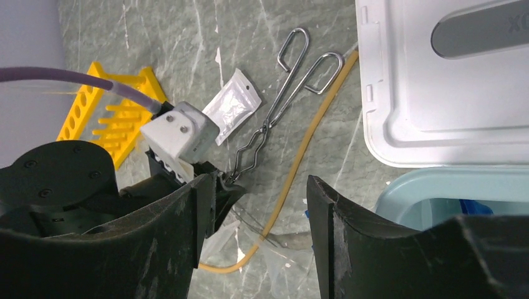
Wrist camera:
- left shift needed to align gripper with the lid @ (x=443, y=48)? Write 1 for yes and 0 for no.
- 0
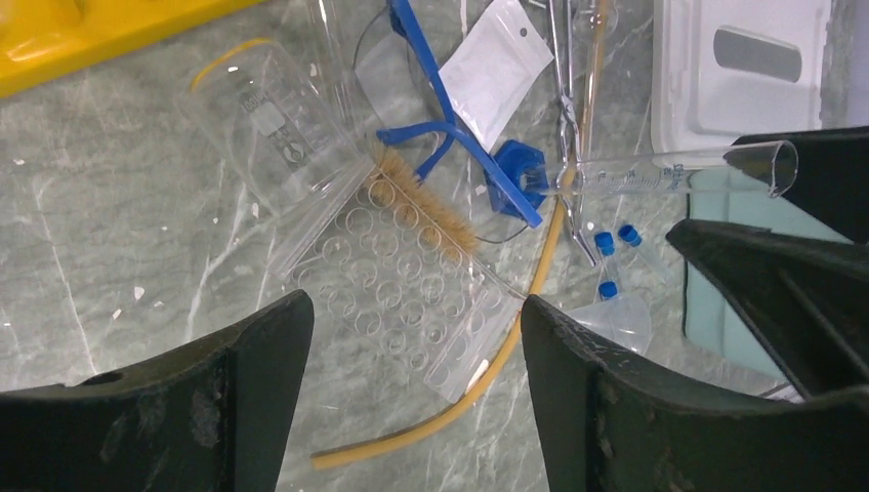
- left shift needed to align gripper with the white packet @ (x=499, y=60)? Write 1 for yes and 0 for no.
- 0
